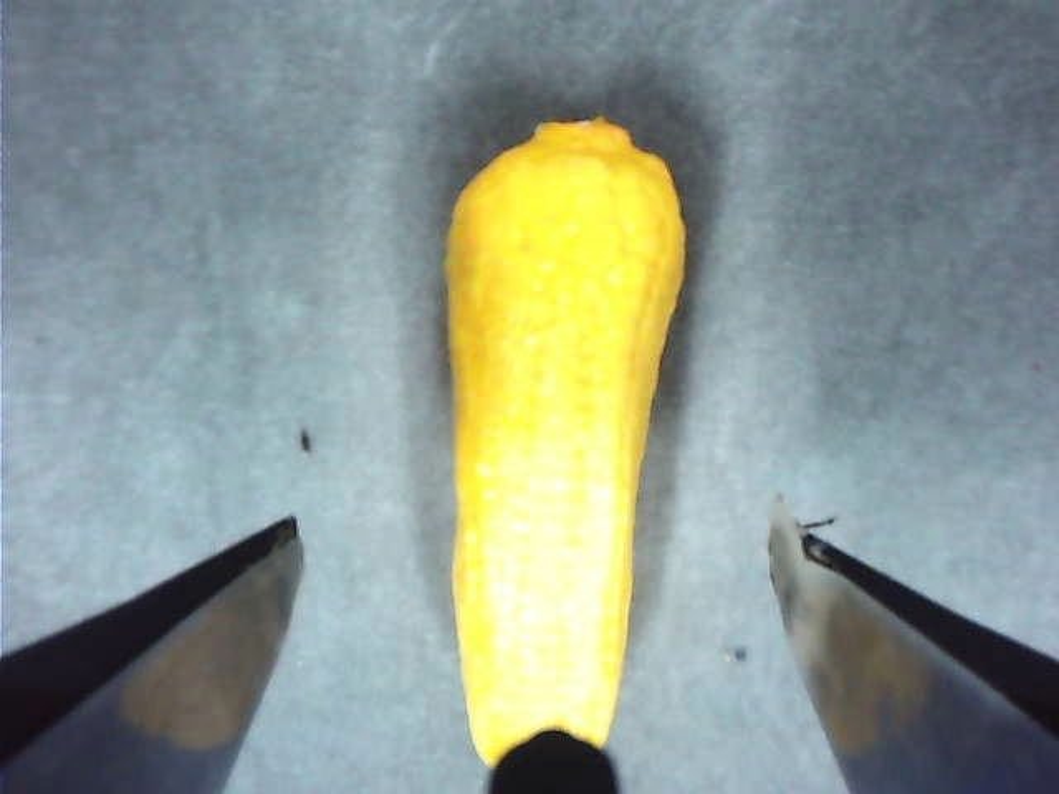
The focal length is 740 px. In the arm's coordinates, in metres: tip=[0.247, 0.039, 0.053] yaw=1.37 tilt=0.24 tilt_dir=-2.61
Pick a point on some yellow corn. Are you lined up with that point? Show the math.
Yellow corn: pixel (555, 449)
Spot straight below the gripper: (566, 525)
Offset right in the image ≈ -0.002 m
Offset up in the image ≈ 0.016 m
Image right, in the arm's axes = (cos(yaw), sin(yaw)) = (cos(1.37), sin(1.37)) = (0.199, 0.980)
Image up, in the arm's axes = (-sin(yaw), cos(yaw)) = (-0.980, 0.199)
Move = offset right * image right + offset up * image up = -0.002 * (0.199, 0.980) + 0.016 * (-0.980, 0.199) = (-0.016, 0.001) m
Target = tip + move = (0.247, 0.039) + (-0.016, 0.001) = (0.231, 0.040) m
Distance to move = sqrt((-0.016)^2 + 0.001^2) = 0.016 m
Lined up (within 0.02 m)? 0.016 < 0.02, so yes
